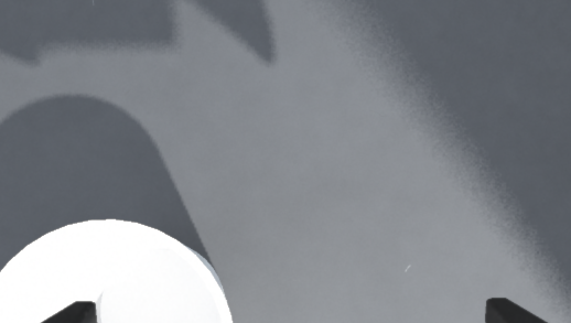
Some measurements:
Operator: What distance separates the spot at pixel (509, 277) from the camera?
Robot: 24.5cm
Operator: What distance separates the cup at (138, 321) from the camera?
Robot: 24.1cm
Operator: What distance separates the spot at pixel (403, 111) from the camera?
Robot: 25.1cm
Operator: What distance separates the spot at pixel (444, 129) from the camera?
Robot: 25.0cm
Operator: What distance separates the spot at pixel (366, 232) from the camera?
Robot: 24.7cm
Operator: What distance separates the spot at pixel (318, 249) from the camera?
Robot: 24.6cm
